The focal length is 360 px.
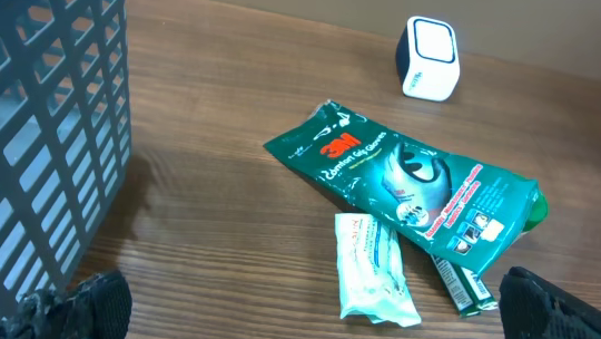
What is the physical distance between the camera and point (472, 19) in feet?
2.255

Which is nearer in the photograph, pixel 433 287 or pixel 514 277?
pixel 514 277

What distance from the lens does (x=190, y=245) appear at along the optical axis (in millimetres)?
366

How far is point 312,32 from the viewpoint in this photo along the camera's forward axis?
0.670 metres

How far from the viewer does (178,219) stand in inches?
15.05

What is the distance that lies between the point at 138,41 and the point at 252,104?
0.212 meters

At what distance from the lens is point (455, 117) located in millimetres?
589

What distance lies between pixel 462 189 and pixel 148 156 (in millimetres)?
352

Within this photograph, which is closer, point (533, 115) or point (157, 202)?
point (157, 202)

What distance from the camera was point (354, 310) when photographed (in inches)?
12.79

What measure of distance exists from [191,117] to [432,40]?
403 millimetres

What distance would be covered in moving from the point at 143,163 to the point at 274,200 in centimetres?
15.5

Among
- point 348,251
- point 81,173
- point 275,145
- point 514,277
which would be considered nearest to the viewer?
point 514,277

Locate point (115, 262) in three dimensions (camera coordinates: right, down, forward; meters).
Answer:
(-0.171, 0.086, 0.343)

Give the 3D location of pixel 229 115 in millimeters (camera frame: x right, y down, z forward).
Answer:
(-95, -73, 493)

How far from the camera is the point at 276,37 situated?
0.639 m

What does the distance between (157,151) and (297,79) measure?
24.7 cm

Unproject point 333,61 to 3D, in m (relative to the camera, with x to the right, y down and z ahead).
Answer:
(0.058, -0.187, 0.623)

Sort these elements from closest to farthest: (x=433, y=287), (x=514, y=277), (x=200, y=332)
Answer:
(x=514, y=277) → (x=200, y=332) → (x=433, y=287)

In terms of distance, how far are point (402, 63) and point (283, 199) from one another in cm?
34.4

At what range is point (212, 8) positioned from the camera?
66.2 cm

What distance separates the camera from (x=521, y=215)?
0.333m

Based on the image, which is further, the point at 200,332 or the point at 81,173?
the point at 200,332
